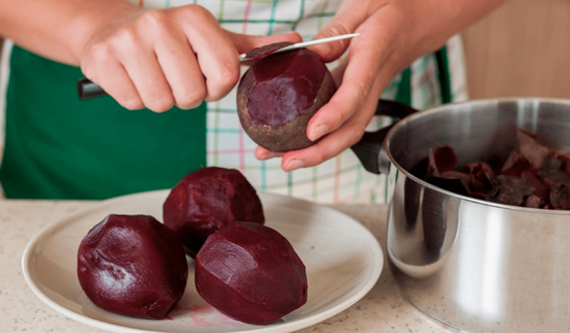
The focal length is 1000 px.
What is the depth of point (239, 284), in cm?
62.6
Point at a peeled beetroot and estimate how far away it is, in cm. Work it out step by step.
Pixel: (250, 273)
Opposite edges: (199, 251), (306, 297)
Size in the image = sqrt((306 - 199)^2 + (297 - 251)^2) = 116 px
Actual size: about 7.4 cm
Depth = focal length * actual size / size in the image = 1000 * 7.4 / 116 = 63.8 cm
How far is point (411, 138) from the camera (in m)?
0.751
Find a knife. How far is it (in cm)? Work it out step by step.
Pixel: (245, 58)
Opposite edges: (77, 90), (357, 33)
Size in the image = sqrt((357 - 77)^2 + (90 - 33)^2) = 286 px
Actual size: about 20.8 cm
Depth = focal length * actual size / size in the image = 1000 * 20.8 / 286 = 72.7 cm
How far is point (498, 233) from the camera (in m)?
0.613
